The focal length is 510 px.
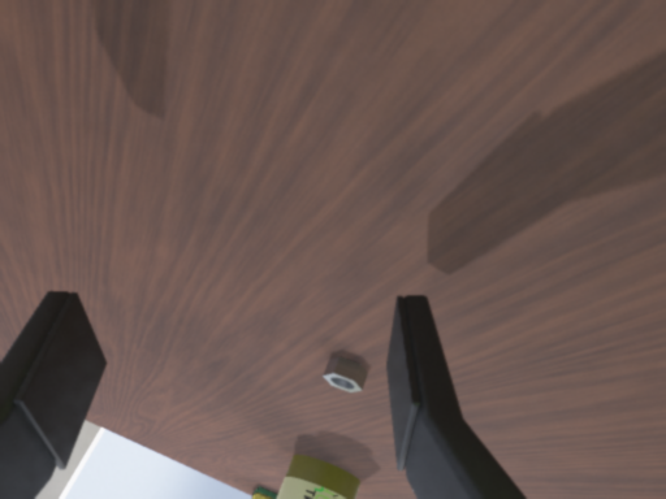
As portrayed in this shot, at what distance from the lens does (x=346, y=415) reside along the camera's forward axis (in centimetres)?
23.5

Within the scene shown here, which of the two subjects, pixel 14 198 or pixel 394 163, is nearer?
pixel 394 163

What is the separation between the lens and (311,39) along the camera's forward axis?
0.08 meters

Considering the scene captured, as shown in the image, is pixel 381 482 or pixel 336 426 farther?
pixel 381 482

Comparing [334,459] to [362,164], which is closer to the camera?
[362,164]

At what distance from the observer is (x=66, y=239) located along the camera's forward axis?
0.595ft

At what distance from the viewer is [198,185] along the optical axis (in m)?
0.12

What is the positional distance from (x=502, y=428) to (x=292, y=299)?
0.09 meters

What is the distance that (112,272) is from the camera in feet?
0.63

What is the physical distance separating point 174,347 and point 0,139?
0.13 meters

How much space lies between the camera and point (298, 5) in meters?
0.08

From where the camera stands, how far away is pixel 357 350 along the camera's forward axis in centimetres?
17.1

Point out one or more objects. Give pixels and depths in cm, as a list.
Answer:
- nut (345, 372): 17.7 cm

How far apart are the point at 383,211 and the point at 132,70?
0.06 m

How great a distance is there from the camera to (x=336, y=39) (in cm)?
7.8

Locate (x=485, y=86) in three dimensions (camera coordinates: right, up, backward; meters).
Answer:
(0.023, 0.024, -0.076)

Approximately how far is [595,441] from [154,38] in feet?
0.55

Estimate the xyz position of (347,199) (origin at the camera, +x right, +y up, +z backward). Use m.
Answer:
(0.003, 0.011, -0.108)
